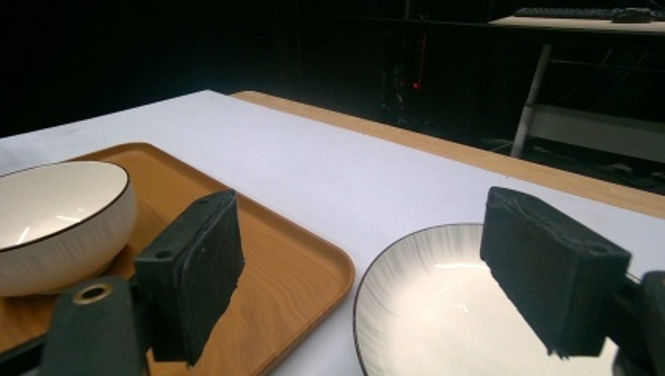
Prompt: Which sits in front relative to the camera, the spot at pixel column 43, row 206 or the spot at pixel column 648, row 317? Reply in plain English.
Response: The spot at pixel column 648, row 317.

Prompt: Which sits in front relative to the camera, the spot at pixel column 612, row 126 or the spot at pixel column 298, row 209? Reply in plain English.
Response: The spot at pixel column 298, row 209.

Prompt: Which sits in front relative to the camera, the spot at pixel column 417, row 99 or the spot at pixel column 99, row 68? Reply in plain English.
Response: The spot at pixel column 99, row 68.

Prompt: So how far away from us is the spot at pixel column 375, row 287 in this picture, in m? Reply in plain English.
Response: Somewhere near 0.214 metres.

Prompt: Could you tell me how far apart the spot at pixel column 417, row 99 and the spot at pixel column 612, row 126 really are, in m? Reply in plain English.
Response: I'd say 0.947 metres.

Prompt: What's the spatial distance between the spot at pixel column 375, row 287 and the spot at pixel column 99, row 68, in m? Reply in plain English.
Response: Estimated: 0.978 metres.

